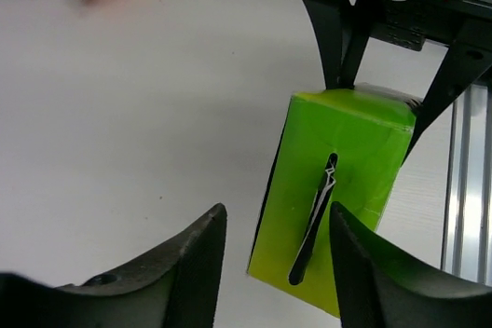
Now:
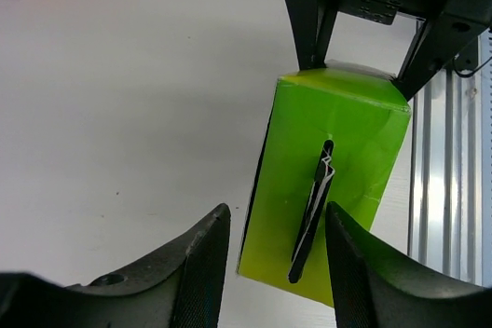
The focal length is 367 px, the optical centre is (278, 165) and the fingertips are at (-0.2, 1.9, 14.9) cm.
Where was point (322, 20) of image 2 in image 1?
[349, 44]
